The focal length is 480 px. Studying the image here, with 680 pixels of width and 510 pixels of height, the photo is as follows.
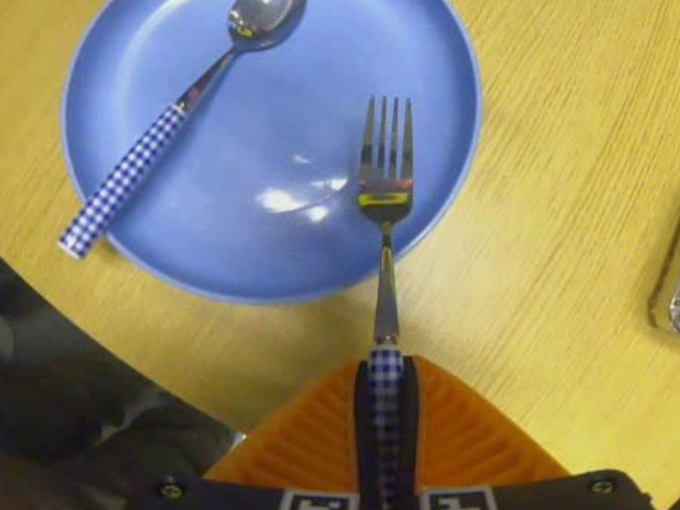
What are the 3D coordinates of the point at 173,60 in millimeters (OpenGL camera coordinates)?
(-90, 111, -219)

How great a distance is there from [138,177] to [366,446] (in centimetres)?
15.9

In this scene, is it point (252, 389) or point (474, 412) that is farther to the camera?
point (252, 389)

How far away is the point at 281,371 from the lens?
0.767 ft

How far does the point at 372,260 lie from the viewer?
0.210m

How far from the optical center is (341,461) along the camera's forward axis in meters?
0.097

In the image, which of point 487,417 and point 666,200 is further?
point 666,200

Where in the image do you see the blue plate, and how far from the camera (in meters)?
[173,54], 0.219 meters

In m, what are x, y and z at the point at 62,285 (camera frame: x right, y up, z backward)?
(-0.149, -0.025, -0.229)

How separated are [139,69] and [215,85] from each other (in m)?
0.044

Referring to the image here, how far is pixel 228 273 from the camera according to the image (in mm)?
215

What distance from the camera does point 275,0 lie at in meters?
0.210

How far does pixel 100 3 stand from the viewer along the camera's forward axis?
226 mm

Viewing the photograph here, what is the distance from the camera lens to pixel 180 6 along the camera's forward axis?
21.7 cm

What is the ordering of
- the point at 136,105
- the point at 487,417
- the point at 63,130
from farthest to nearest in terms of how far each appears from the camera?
the point at 136,105, the point at 63,130, the point at 487,417

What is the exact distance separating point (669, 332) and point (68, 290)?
0.346 m

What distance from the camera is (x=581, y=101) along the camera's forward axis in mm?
237

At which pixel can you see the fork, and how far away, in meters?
[385,193], 0.191 meters

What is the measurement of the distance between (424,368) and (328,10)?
0.207m
